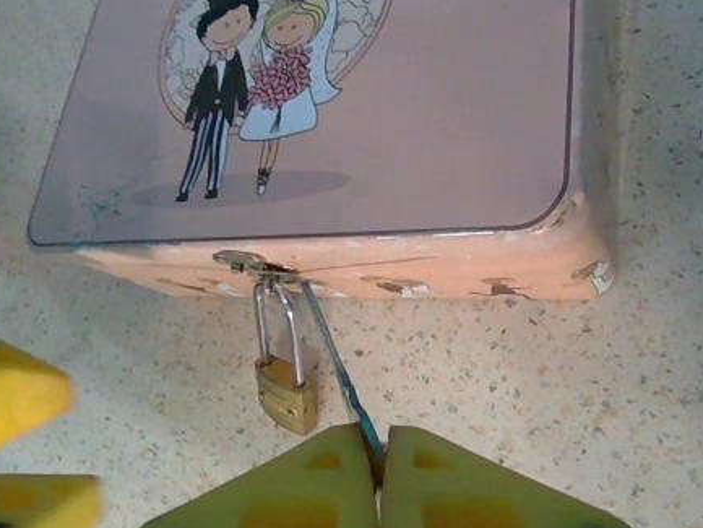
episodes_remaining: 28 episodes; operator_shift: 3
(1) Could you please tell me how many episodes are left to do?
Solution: There are 28 episodes remaining.
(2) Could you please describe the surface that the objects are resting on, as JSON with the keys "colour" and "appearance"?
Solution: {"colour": "pale beige or off-white", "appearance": "speckled with small darker flecks"}
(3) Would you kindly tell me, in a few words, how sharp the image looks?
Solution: Somewhat soft and grainy
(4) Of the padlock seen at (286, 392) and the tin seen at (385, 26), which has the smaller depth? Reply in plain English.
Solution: The tin is the nearer one.
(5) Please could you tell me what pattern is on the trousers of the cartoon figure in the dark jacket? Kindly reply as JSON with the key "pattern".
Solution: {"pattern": "vertical stripes"}
